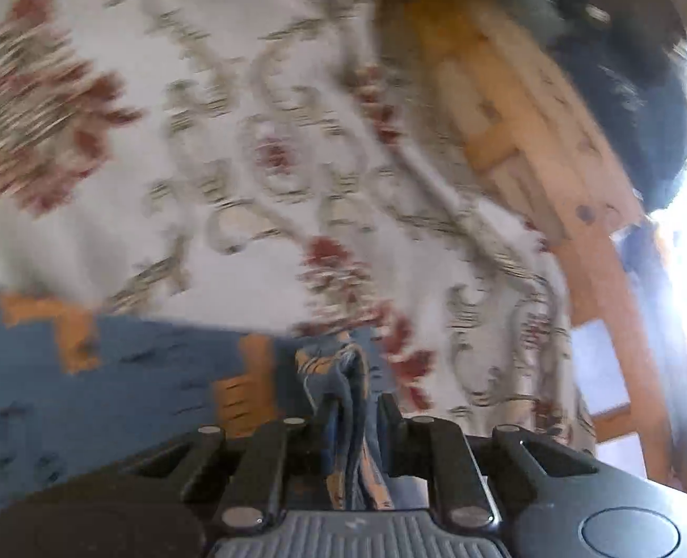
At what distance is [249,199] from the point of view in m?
0.277

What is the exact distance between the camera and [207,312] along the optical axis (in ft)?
0.700

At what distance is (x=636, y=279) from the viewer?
0.425 m

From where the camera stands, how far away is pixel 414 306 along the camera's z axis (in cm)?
34.6

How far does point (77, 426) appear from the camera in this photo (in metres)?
0.133

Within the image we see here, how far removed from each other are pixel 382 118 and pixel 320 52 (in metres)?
0.097

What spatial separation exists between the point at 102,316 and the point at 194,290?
6.6 centimetres

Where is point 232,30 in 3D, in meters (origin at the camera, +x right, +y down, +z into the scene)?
(-0.105, -0.234, 0.302)

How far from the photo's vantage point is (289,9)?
31.4 centimetres

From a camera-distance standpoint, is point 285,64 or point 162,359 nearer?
point 162,359

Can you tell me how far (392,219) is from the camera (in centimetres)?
36.3

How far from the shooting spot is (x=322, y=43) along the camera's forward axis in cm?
35.2

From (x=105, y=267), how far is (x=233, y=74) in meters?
0.222

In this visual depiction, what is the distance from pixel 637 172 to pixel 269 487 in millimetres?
560

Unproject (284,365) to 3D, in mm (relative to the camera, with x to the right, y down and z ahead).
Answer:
(-36, 51, 228)

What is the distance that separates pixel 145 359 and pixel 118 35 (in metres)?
0.256

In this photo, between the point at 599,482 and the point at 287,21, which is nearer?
the point at 599,482

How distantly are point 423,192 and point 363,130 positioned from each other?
0.085 metres

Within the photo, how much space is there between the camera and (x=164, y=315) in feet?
0.635

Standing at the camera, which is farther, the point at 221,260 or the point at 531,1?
the point at 531,1

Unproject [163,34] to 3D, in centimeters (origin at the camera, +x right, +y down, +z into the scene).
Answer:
(-15.4, -21.3, 26.3)

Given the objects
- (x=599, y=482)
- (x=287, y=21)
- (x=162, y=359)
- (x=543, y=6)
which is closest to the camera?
(x=599, y=482)

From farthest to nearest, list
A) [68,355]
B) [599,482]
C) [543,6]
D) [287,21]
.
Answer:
[543,6] > [287,21] > [68,355] > [599,482]
